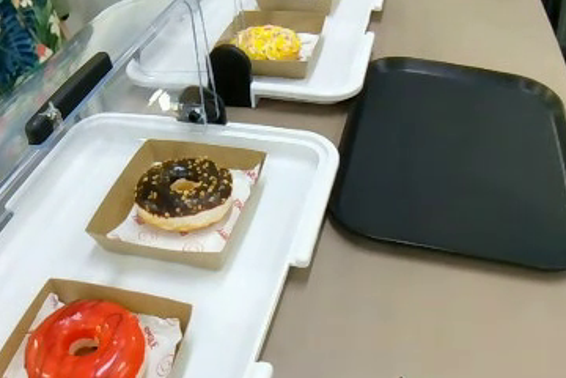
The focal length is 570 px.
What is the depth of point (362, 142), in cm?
59.2
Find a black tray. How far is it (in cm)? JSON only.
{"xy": [458, 159], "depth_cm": 55.6}
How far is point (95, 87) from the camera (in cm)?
35.8
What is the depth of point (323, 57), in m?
0.73
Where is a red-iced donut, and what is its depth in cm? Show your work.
Location: (85, 356)
Edge pixels: (25, 355), (145, 355)
Size in the image = 145 - 25 = 120 px
True size ≈ 9.1 cm
Depth = focal length · true size / size in the image = 570 · 9.1 / 120 = 43.2 cm
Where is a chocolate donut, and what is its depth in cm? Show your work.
Location: (183, 192)
Edge pixels: (135, 194), (231, 194)
Size in the image = 231 - 135 = 96 px
True size ≈ 9.0 cm
Depth = focal length · true size / size in the image = 570 · 9.0 / 96 = 53.4 cm
